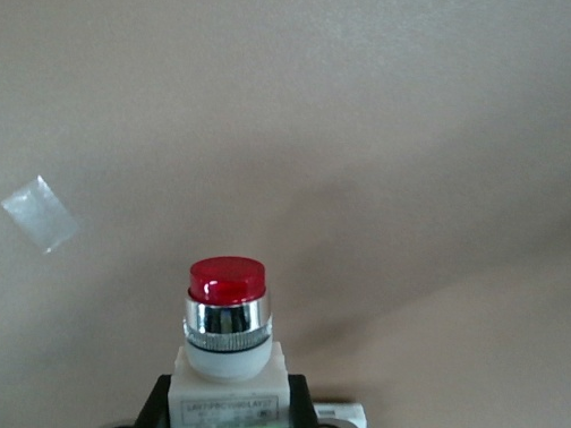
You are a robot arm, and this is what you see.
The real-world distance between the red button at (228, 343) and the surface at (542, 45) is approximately seventeen centimetres.
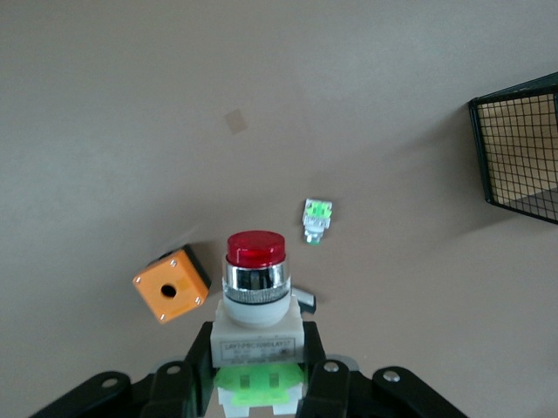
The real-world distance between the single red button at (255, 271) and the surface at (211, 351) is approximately four centimetres.
